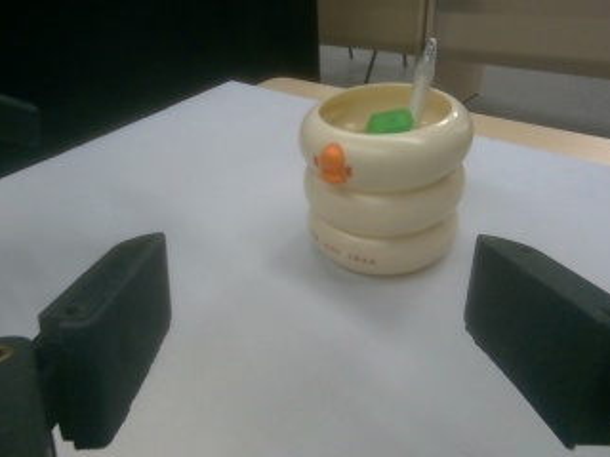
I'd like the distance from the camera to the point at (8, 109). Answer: 0.230 m.
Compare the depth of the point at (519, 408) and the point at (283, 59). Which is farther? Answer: I'd go with the point at (283, 59).
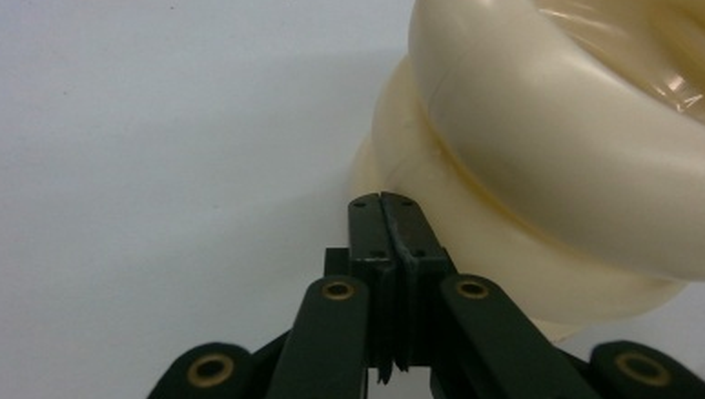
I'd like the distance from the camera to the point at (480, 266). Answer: 0.101 m.
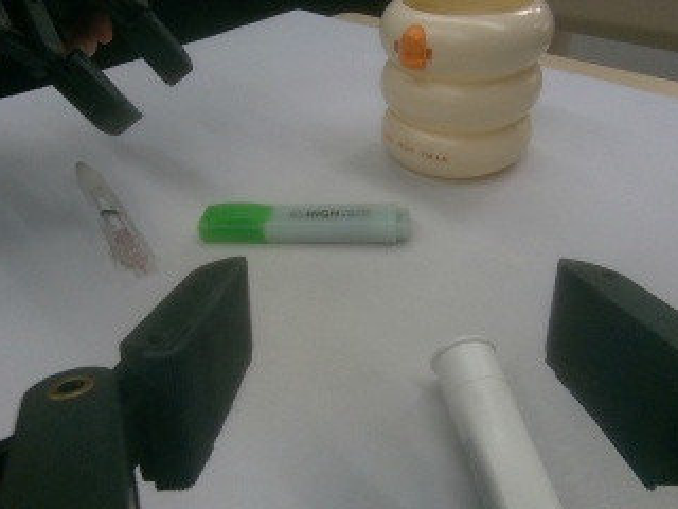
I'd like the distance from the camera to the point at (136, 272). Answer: 0.259 m.
